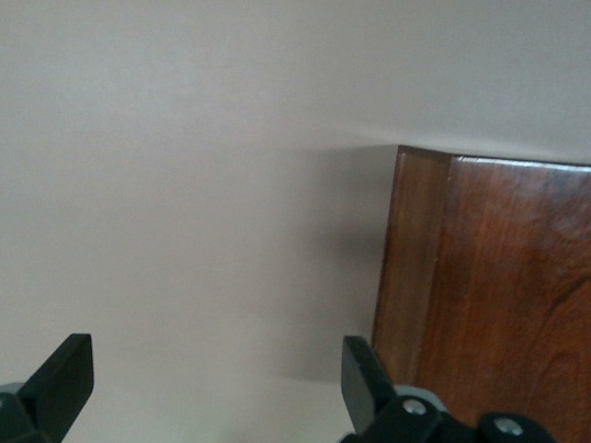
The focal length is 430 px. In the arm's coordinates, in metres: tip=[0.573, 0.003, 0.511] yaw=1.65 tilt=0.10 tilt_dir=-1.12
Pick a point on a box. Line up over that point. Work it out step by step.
Box: pixel (492, 293)
Spot straight below the gripper: (269, 195)
Error right in the image ≈ 0.249 m
Error up in the image ≈ -0.082 m
Image right, in the arm's axes = (cos(yaw), sin(yaw)) = (cos(1.65), sin(1.65)) = (-0.079, 0.997)
Image up, in the arm's axes = (-sin(yaw), cos(yaw)) = (-0.997, -0.079)
Move = error right × image right + error up × image up = 0.249 × (-0.079, 0.997) + (-0.082) × (-0.997, -0.079) = (0.062, 0.255) m
Goal = tip + move = (0.573, 0.003) + (0.062, 0.255) = (0.635, 0.258) m
Length of the move = √(0.062² + 0.255²) = 0.262 m
Lined up to begin with (within 0.02 m)? 0.262 ≥ 0.02, so no
